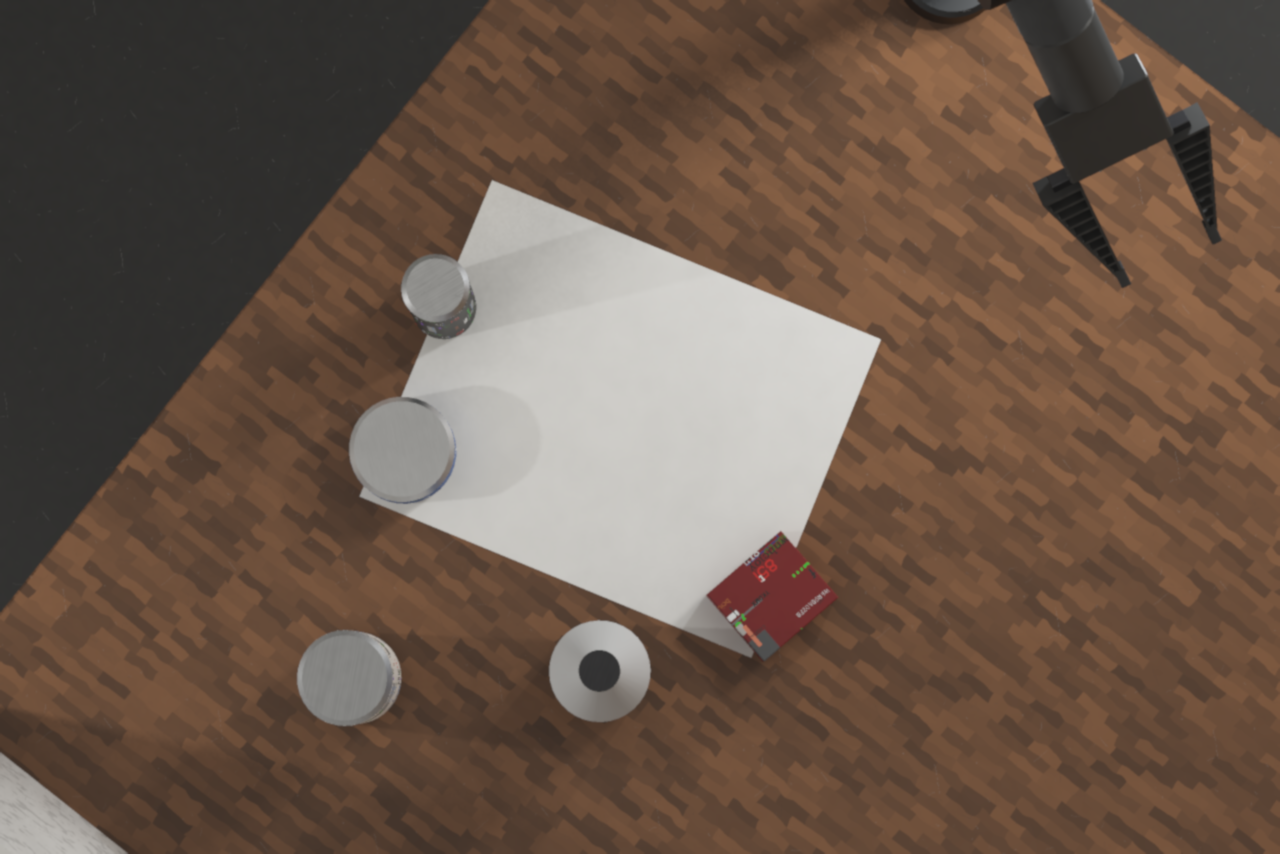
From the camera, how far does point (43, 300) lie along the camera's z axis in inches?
133.12

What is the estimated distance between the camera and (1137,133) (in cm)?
216.3

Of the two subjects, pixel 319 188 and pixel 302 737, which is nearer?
pixel 302 737

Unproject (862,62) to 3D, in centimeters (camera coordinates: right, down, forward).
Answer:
(18.3, -30.0, 259.0)

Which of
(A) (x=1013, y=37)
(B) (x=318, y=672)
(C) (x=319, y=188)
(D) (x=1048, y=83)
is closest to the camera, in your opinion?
(D) (x=1048, y=83)

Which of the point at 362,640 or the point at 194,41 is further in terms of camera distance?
the point at 194,41

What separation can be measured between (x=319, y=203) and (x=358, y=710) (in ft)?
3.52

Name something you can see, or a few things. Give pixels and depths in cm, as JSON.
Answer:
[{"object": "box", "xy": [772, 596], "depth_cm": 252.6}]

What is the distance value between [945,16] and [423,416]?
535mm

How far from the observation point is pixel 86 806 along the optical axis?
2.54 metres

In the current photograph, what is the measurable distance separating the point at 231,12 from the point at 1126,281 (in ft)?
4.71

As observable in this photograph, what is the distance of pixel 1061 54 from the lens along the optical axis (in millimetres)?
2097

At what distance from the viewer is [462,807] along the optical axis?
8.326 feet

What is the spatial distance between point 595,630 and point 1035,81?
0.61 meters

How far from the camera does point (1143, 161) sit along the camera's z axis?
2586mm

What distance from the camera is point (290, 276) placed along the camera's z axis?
2.57 m

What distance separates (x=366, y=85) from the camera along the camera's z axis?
3404mm

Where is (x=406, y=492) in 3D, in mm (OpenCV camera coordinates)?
(-187, 53, 2522)
